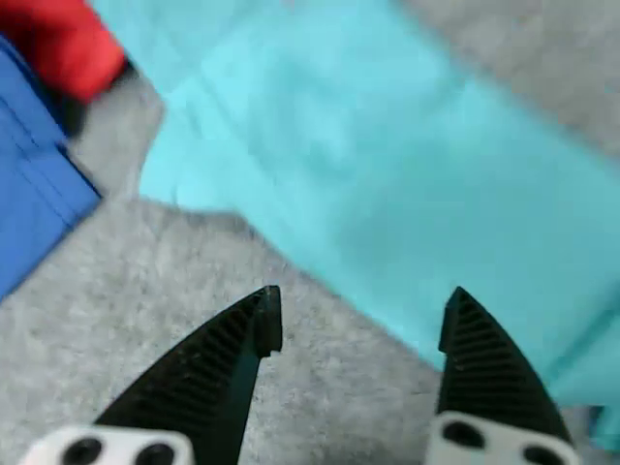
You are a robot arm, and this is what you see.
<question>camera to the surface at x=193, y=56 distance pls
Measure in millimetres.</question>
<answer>179 millimetres.</answer>
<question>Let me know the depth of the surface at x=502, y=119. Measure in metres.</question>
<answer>0.183 metres.</answer>
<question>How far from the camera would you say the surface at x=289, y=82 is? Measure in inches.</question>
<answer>7.1 inches.</answer>
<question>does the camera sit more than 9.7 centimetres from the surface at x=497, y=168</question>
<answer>Yep.</answer>
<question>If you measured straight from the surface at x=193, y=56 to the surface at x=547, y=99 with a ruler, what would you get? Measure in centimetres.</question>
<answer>14.6 centimetres.</answer>
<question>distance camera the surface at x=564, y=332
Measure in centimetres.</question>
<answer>19.9 centimetres.</answer>
